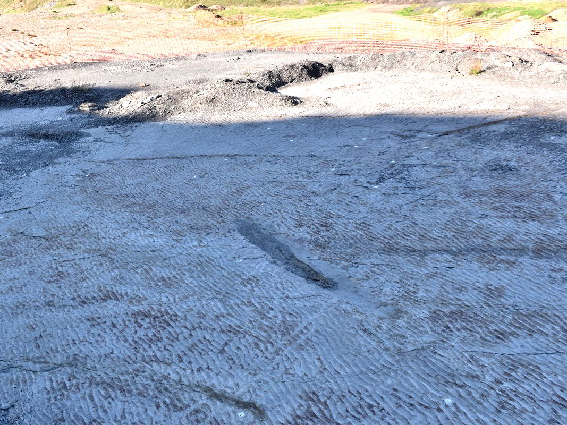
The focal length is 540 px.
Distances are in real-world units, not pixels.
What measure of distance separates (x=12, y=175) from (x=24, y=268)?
9.19ft

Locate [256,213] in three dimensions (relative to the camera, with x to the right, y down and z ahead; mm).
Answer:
(-253, 12, 5005)

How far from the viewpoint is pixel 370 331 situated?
3267 millimetres

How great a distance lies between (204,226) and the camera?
15.9ft

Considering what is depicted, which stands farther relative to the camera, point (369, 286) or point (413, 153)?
point (413, 153)

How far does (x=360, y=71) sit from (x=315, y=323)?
848 centimetres

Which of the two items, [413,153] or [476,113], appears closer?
[413,153]

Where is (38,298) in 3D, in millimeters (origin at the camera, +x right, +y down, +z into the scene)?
(-1810, 638, 3941)

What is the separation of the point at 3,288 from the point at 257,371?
7.61 ft

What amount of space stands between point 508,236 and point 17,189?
5.24 m

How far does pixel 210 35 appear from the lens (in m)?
21.0

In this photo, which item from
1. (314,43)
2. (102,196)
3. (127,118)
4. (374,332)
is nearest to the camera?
(374,332)

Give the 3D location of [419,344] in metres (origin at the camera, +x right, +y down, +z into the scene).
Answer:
(0.79, 0.77, 3.13)

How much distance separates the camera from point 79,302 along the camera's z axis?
385 cm

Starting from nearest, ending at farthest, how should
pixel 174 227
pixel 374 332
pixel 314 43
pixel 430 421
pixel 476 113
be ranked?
1. pixel 430 421
2. pixel 374 332
3. pixel 174 227
4. pixel 476 113
5. pixel 314 43

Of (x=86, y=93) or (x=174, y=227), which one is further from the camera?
(x=86, y=93)

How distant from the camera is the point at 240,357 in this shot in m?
3.16

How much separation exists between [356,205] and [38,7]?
44.2 m

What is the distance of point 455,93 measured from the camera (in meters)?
8.57

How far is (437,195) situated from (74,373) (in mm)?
3431

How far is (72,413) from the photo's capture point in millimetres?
2849

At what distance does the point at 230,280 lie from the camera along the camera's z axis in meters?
3.96

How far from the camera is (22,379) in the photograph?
123 inches
